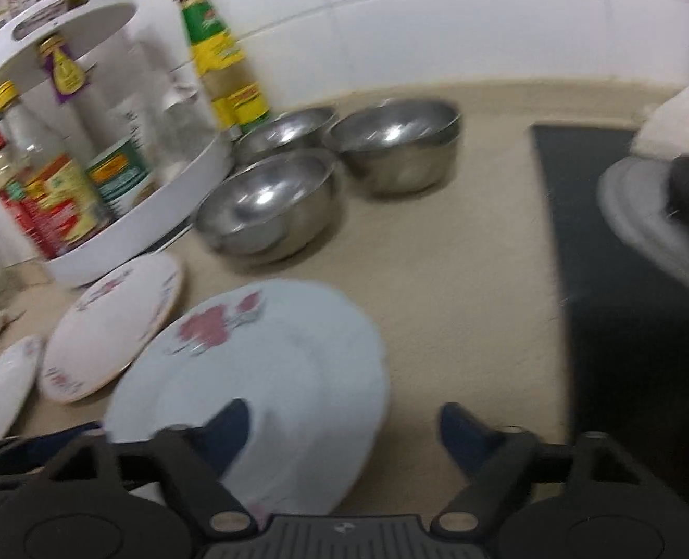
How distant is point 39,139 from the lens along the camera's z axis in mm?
275

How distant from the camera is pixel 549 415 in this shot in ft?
0.462

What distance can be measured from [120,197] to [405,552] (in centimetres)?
40.7

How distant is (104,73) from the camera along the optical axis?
33.3 centimetres

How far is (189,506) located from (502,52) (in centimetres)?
47.6

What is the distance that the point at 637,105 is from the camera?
0.315m

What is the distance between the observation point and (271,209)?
30.1 centimetres

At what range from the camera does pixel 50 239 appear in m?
0.344

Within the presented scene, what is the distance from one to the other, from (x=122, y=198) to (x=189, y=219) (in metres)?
0.079

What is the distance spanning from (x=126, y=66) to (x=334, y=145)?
10.75 inches

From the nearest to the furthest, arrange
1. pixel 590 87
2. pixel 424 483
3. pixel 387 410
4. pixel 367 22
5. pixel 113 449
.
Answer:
pixel 113 449, pixel 424 483, pixel 387 410, pixel 590 87, pixel 367 22

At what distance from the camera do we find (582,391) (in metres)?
0.138

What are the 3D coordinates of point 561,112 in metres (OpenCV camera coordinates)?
(0.249, -0.200, 0.365)

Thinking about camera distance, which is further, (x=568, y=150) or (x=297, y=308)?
(x=568, y=150)

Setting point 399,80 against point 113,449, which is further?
point 399,80

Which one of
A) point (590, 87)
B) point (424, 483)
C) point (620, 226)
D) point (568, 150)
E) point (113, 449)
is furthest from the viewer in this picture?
point (590, 87)

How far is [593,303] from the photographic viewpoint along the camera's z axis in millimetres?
167

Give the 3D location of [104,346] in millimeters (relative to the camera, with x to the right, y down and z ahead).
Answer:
(-199, 51, 272)

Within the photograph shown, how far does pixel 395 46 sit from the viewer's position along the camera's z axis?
395mm

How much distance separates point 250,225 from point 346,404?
0.410ft

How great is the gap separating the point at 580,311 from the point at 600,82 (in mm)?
341

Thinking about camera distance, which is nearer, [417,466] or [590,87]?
[417,466]

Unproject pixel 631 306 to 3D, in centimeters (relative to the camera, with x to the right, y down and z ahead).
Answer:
(14.7, 1.0, 15.7)
